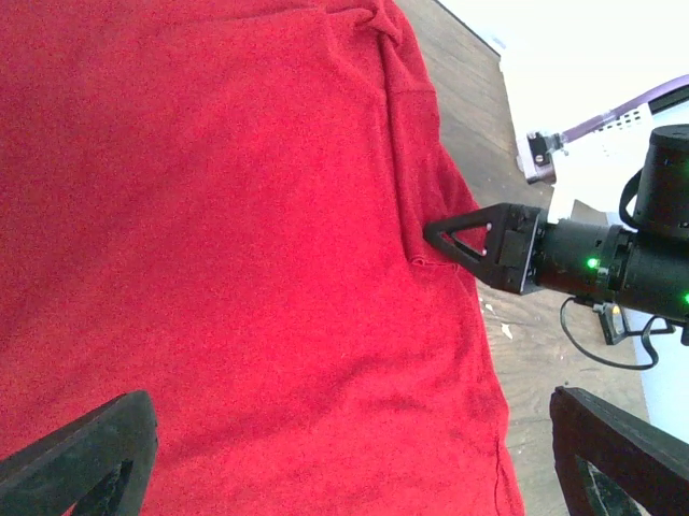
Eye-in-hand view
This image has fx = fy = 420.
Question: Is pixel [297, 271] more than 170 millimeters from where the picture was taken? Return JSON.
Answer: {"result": true}

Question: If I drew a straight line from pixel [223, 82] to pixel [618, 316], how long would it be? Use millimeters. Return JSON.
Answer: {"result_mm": 671}

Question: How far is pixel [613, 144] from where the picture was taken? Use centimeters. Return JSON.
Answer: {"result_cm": 75.1}

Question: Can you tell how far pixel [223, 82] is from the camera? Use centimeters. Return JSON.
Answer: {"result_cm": 28.3}

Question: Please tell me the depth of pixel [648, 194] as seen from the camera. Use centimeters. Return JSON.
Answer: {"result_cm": 26.9}

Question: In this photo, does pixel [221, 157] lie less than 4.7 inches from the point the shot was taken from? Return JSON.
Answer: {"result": false}

